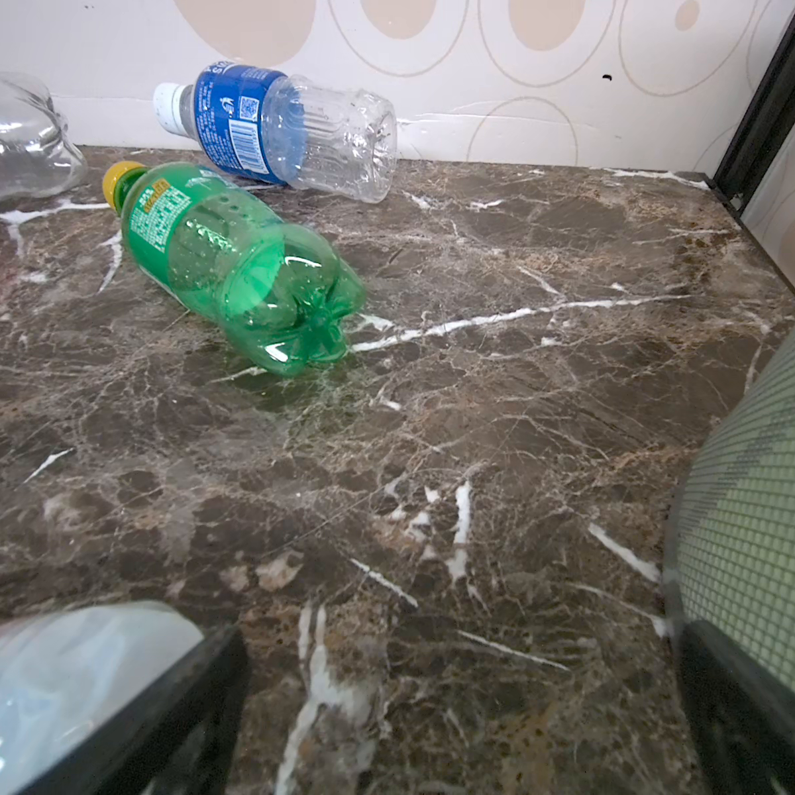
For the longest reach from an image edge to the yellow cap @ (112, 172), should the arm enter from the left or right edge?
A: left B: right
B
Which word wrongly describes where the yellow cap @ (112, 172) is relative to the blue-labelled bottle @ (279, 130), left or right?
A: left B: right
B
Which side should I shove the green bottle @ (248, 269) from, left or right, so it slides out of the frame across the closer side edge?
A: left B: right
B
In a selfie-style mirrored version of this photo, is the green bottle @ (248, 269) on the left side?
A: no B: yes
A
